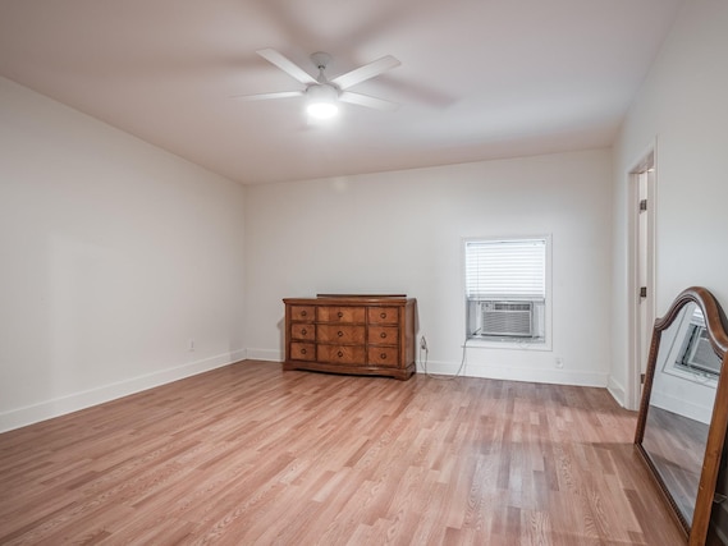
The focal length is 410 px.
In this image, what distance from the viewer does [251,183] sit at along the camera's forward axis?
5.98m

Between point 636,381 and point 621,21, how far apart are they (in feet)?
9.17

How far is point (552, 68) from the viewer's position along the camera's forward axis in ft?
9.31

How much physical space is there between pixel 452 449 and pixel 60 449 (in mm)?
2641

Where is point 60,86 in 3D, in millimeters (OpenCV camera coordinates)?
(-2341, -1442, 3105)

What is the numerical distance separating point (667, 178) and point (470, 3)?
1596mm

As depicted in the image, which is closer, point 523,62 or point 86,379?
point 523,62

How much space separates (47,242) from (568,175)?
5137 mm

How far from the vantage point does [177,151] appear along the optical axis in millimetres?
4598

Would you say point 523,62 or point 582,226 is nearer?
point 523,62

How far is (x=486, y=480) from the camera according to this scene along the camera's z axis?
2329mm

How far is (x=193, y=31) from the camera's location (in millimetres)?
2407

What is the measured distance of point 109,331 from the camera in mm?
3865

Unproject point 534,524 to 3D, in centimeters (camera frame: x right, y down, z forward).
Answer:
(79, 117, 190)

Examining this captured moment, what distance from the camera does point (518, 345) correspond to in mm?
4722

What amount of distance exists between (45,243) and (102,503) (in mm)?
2278

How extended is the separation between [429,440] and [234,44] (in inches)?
116

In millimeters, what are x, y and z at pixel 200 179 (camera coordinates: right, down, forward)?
(-2085, -1188, 5142)

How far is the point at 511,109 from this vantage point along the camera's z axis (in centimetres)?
350

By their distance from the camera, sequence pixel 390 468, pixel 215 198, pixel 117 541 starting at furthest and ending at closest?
1. pixel 215 198
2. pixel 390 468
3. pixel 117 541

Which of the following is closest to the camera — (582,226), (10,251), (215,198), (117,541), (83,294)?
(117,541)

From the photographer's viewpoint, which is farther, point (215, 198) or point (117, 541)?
point (215, 198)

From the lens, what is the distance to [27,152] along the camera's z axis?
3186 mm
